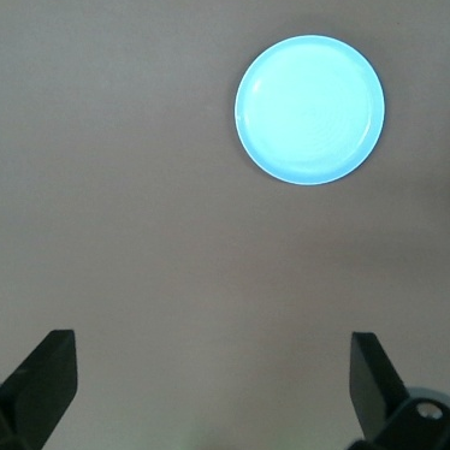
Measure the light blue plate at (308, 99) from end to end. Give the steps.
Physical size ≈ 18.7 cm
Edges: (235, 110), (384, 110)
Size in the image = 384 − 235 = 149 px
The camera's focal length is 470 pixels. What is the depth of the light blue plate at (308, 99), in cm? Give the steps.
Distance from the camera = focal length × physical size ÷ size in the image = 470 × 18.7 ÷ 149 = 59.0 cm
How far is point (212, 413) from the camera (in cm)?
68.0
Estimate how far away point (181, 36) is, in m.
0.603
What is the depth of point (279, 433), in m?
0.676
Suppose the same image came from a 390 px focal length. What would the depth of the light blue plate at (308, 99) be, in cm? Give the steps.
Distance from the camera = focal length × physical size ÷ size in the image = 390 × 18.7 ÷ 149 = 48.9 cm
